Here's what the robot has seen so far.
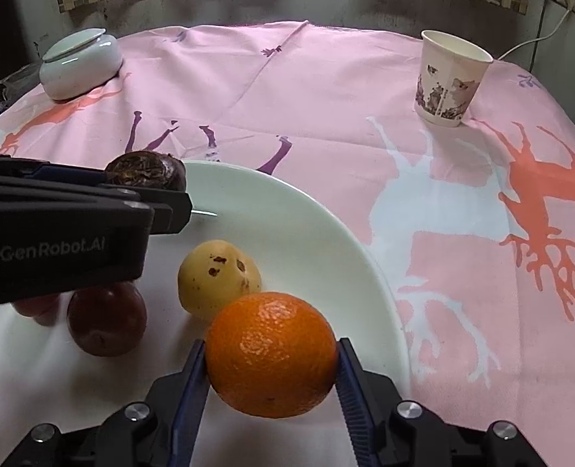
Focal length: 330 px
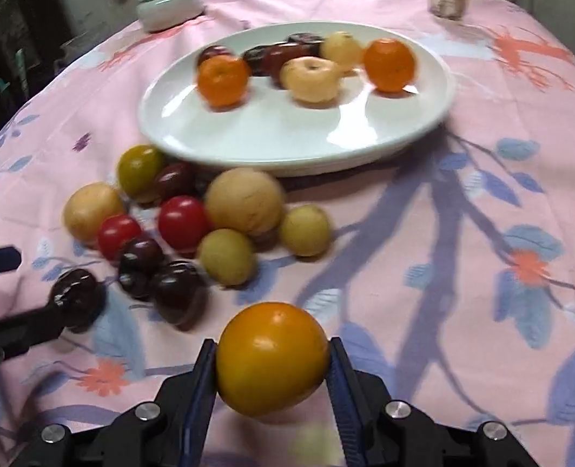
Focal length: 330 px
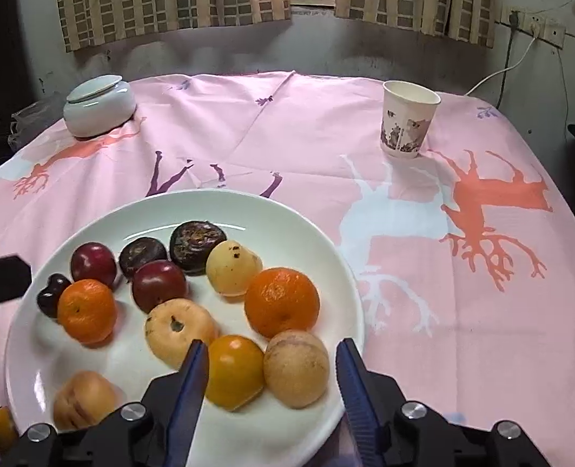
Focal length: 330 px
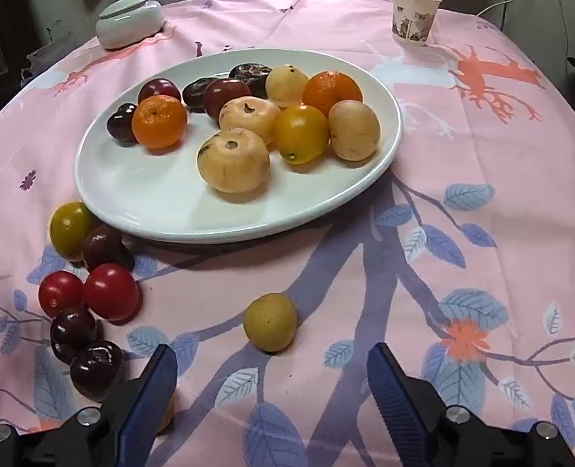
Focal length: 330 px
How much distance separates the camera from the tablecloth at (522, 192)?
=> approximately 8.1 in
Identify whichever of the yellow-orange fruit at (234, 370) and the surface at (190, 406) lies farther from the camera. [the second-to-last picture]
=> the yellow-orange fruit at (234, 370)
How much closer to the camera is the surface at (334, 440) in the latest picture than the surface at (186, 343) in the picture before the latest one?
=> 2.1 in
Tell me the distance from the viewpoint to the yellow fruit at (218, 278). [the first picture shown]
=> approximately 5.4 in
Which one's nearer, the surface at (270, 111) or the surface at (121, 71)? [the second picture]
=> the surface at (270, 111)
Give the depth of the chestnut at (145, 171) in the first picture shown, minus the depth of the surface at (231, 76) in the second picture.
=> -4.1 in
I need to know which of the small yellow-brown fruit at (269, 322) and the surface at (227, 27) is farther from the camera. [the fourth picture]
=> the surface at (227, 27)
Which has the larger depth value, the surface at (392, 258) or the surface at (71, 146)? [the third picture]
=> the surface at (71, 146)
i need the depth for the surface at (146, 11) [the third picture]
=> approximately 36.6 in
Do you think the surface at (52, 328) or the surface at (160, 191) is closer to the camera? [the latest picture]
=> the surface at (52, 328)
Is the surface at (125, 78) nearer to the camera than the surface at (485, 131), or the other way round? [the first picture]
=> the surface at (485, 131)
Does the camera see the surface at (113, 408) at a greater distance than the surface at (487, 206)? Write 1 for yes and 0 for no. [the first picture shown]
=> 0
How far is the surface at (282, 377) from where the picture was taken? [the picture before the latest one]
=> approximately 6.2 in
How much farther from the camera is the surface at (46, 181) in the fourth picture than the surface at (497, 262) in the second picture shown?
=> 4.2 in
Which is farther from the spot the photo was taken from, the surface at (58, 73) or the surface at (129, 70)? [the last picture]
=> the surface at (58, 73)
